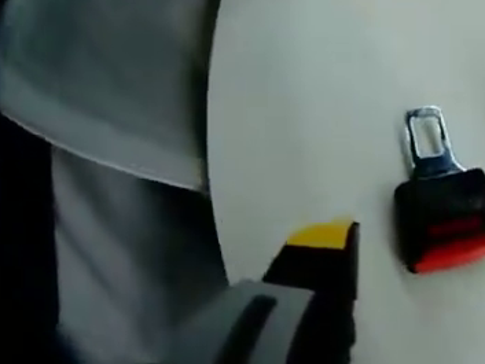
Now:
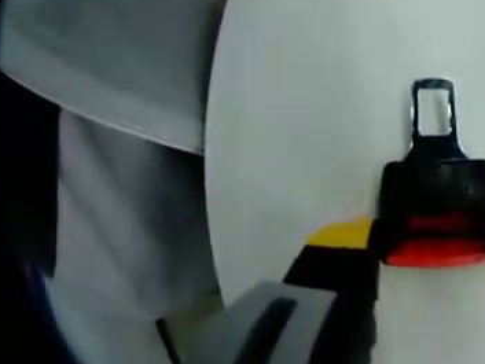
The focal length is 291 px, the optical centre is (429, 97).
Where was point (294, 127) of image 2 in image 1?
[297, 157]
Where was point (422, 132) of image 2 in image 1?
[420, 155]
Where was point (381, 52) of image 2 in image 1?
[371, 83]
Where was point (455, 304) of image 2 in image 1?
[467, 299]
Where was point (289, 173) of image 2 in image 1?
[298, 201]
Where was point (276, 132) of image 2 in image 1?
[280, 163]
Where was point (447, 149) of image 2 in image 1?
[444, 165]
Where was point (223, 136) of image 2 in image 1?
[225, 171]
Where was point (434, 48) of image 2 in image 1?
[418, 77]
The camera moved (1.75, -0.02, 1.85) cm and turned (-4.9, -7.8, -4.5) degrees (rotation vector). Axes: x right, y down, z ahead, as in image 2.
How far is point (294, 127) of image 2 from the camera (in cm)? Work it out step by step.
Same point in image 1: (297, 157)
Lens distortion: too large to triangulate
Estimated depth ≈ 14.7 cm
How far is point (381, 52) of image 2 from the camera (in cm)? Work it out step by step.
Same point in image 1: (371, 83)
Lens distortion: small
Without the rotation = (371, 83) rotated by (4.9, 7.8, 4.5) degrees = (413, 55)
Disparity in x = 413 − 381 = 32 px
Pixels from centre = 413 − 429 = -16 px
Depth = (focal length × move right − pixels from centre × move ahead) / disparity = (291 × 1.75 − (-16) × 1.85) / 32 = (509.25 − (-29.6)) / 32 = 538.85 / 32 = 16.8 cm
